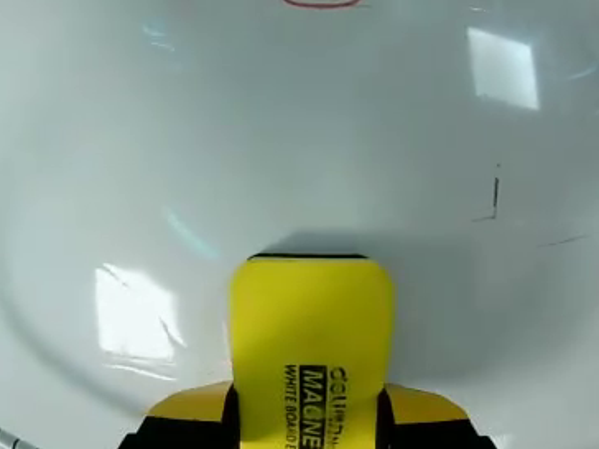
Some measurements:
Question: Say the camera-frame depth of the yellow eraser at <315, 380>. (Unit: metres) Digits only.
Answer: 0.092

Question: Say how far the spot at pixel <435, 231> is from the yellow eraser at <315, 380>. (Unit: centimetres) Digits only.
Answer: 7.1

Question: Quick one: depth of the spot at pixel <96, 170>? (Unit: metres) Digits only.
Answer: 0.125

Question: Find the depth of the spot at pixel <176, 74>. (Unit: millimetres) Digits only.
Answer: 126

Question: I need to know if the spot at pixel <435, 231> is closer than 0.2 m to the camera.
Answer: Yes

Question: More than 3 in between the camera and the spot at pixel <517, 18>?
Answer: Yes

